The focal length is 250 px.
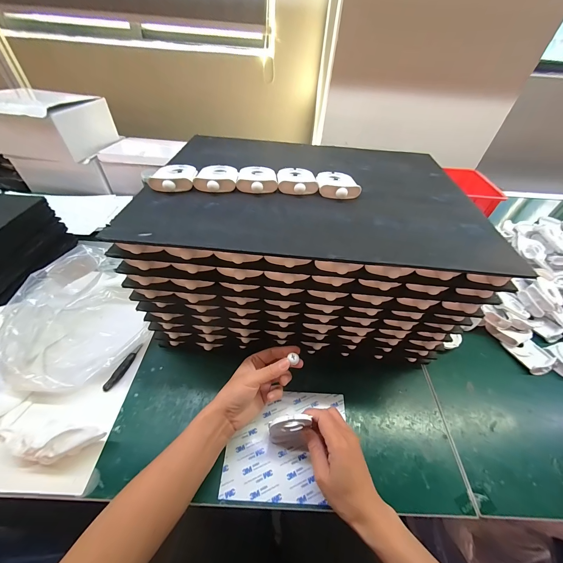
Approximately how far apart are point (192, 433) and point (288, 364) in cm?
14.2

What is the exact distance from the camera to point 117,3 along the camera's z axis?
3.761 ft

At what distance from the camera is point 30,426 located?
13.30 inches

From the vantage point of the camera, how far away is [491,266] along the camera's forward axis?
11.12 inches

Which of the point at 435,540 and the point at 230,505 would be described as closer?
the point at 230,505

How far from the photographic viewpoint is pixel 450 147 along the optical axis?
45.20 inches

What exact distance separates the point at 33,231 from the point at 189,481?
56.4 cm

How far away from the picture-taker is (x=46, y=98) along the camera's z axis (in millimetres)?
804

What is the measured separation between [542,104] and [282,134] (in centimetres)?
116.4

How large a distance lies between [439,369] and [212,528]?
0.505 metres

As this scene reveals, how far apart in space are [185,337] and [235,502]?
9.52 inches

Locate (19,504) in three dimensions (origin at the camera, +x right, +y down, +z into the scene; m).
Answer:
(-0.670, 0.569, 0.650)

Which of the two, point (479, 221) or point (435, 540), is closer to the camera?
point (479, 221)

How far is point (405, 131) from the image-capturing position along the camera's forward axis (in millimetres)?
1145

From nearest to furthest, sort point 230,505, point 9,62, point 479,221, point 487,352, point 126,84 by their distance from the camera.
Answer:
point 230,505
point 479,221
point 487,352
point 9,62
point 126,84

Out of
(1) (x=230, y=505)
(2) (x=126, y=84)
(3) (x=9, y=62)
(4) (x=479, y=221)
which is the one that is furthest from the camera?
(2) (x=126, y=84)

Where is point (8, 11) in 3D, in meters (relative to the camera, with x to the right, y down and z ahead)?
(-1.127, -1.115, 1.050)

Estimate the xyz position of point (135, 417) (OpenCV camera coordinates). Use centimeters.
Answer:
(-21.2, 19.7, 37.0)

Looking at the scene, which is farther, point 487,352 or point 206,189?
point 487,352

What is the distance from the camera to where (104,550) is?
24.3cm

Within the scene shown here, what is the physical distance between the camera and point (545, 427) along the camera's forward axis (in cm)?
39.2

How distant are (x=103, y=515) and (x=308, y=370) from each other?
301 mm

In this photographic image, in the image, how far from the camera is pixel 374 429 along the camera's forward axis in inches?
14.94
